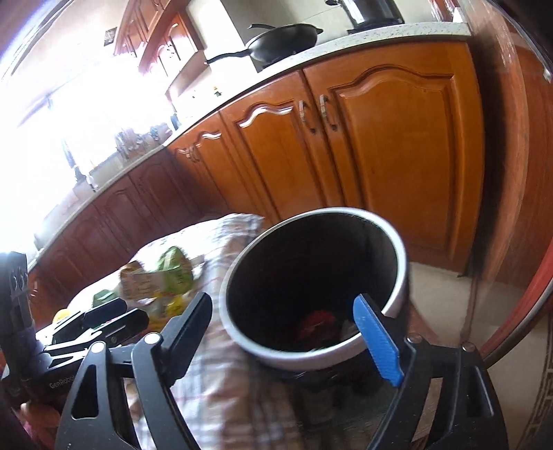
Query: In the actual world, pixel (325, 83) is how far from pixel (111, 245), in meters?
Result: It's about 1.674 meters.
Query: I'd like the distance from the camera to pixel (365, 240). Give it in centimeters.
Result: 26.2 centimeters or so.
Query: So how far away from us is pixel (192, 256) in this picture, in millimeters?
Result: Somewhere near 362 millimeters.
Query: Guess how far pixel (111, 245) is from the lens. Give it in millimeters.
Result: That's 1233 millimeters.
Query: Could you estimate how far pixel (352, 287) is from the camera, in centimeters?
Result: Somewhere near 30.0 centimeters.
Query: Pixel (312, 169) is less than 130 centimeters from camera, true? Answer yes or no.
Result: yes
